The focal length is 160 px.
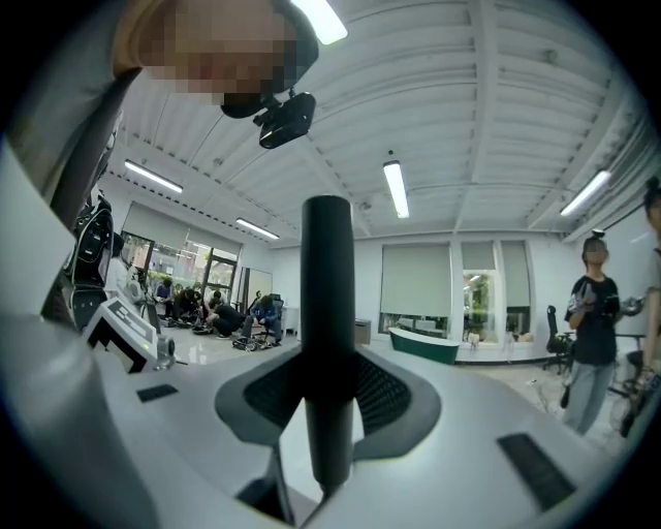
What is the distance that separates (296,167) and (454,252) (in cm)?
330.3

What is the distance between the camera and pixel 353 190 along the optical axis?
231.7 cm

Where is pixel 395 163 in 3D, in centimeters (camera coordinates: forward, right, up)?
(137.4, 64.3, 106.0)

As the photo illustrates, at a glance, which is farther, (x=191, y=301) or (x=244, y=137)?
(x=191, y=301)

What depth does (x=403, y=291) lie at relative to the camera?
124.17 inches

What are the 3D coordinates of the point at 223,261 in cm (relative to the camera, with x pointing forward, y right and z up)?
(408.6, -324.2, 13.6)

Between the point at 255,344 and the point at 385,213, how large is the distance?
342.3 cm

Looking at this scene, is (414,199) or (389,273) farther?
(389,273)

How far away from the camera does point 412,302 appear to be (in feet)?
9.906

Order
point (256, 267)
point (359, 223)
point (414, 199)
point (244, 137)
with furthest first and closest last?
point (256, 267)
point (359, 223)
point (414, 199)
point (244, 137)

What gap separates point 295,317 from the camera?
3962mm

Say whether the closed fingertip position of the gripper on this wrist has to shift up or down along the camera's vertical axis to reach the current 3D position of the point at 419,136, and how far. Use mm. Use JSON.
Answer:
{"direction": "up", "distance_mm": 1427}

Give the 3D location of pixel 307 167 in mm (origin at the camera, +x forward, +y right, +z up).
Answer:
(1920, -349, 1356)

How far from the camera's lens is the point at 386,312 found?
3.225 m

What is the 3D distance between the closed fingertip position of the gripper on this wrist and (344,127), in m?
1.910

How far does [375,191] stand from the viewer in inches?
90.00

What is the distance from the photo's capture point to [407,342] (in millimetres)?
2193

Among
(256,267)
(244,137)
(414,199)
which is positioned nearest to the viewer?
(244,137)

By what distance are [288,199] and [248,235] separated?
2.625 metres

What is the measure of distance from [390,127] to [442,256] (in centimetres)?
270.1

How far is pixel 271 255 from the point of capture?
17.215 feet

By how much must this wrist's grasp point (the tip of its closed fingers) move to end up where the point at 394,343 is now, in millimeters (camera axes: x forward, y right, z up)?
(2295, 1052, -1261)

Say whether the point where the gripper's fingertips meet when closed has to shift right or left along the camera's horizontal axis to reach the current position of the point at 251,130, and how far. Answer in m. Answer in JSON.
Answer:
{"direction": "left", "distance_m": 0.907}

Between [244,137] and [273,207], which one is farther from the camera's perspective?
[273,207]

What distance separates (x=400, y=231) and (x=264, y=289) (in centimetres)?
419.5

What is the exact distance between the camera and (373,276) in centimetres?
351.6

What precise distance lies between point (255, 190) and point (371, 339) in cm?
374.0
